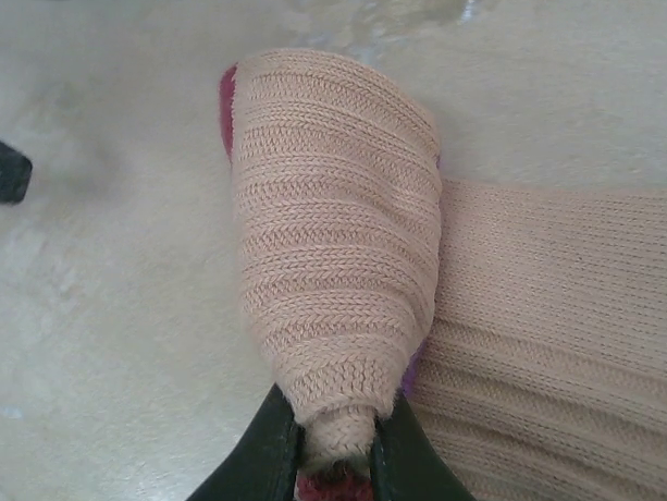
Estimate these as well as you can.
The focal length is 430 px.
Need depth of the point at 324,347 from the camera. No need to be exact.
Estimated at 7 centimeters.

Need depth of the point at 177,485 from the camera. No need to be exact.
Estimated at 12 centimeters.

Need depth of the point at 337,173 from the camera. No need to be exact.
Estimated at 8 centimeters.

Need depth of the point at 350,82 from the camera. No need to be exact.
Estimated at 9 centimeters.

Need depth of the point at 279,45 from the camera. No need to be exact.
Estimated at 17 centimeters.

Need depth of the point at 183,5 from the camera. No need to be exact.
Estimated at 20 centimeters.

